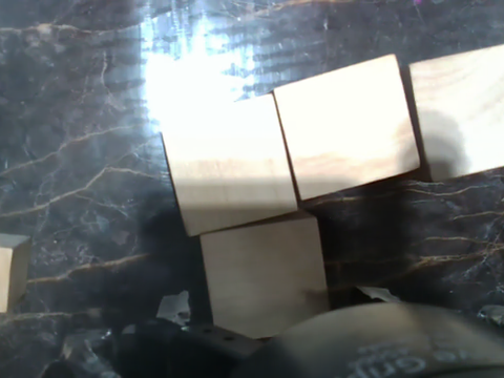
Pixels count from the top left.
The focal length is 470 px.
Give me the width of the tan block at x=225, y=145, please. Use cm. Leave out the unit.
4.7
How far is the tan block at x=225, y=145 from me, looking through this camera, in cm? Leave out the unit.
19.4
